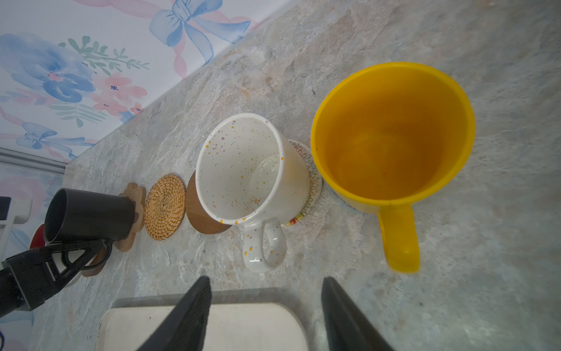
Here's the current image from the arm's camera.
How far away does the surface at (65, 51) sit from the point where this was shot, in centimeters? About 36.4 cm.
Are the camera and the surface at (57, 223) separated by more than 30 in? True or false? False.
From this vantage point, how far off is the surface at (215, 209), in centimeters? About 17.3 cm.
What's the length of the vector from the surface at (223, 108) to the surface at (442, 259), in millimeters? About 330 mm.
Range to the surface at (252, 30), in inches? About 14.6 in.
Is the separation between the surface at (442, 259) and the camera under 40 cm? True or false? True.
